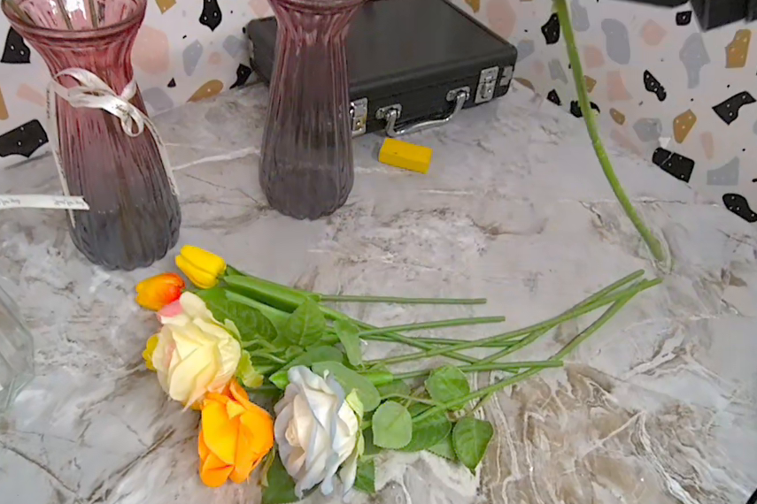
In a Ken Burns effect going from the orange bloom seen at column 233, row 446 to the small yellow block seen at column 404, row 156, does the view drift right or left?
Right.
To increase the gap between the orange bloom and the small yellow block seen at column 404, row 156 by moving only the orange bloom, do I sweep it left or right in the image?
Left.
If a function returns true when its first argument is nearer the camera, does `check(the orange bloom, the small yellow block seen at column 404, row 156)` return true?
Yes.
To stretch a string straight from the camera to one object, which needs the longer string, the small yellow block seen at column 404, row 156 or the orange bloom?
The small yellow block.
